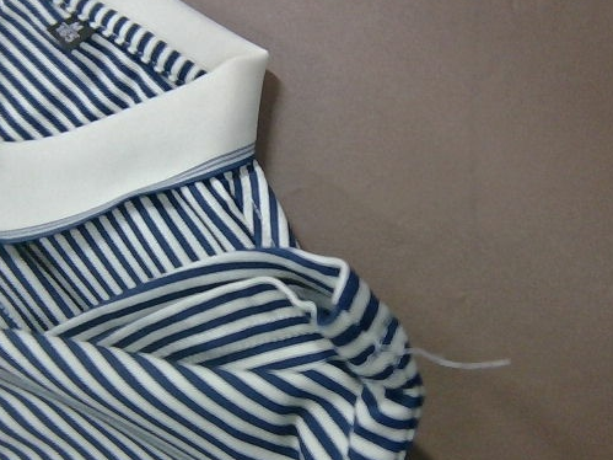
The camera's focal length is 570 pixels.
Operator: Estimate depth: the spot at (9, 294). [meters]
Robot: About 0.214 m
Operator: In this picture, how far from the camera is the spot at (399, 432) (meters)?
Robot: About 0.151 m
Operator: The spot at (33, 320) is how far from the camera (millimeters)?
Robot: About 213 mm
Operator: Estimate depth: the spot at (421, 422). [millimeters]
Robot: About 200 mm
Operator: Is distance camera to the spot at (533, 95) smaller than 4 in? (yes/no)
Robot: No
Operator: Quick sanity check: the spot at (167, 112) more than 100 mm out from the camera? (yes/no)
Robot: Yes
